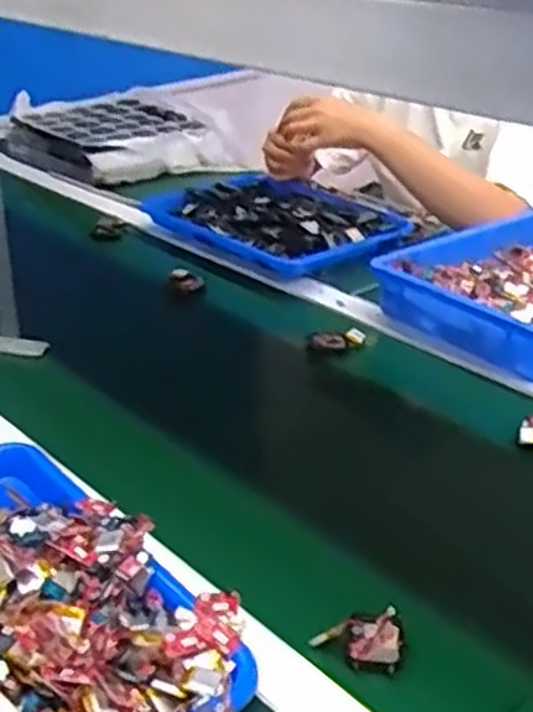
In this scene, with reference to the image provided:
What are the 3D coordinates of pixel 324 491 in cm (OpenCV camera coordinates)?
(7.9, 18.5, 120.5)

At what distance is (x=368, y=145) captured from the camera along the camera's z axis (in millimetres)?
1137

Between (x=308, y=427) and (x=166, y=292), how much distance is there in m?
0.274

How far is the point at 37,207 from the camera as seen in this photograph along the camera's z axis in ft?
5.230

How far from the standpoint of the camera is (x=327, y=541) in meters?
1.211

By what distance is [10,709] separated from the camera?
0.474 m

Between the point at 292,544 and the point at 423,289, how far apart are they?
0.441 m

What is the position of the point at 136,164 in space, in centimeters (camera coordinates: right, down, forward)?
(-20.9, -30.8, 141.9)

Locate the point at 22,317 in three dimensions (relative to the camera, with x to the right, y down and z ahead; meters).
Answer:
(-0.498, -0.079, 1.800)

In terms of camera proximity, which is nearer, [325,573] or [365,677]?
[365,677]

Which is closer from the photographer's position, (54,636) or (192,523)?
(54,636)

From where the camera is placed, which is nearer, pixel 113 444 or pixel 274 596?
pixel 113 444

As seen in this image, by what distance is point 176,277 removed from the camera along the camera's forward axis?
3.452 feet

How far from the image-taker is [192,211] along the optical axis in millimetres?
1193

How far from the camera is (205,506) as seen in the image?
1146 mm

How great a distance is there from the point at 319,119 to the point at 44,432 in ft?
1.690

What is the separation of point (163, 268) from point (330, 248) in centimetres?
21.2

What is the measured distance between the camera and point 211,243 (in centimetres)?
111.4

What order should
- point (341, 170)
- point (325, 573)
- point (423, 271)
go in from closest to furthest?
point (423, 271), point (325, 573), point (341, 170)

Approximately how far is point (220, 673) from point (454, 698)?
0.146 m

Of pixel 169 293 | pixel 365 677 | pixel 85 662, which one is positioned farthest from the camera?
pixel 169 293

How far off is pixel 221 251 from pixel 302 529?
396mm

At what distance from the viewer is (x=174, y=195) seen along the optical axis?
4.070 feet
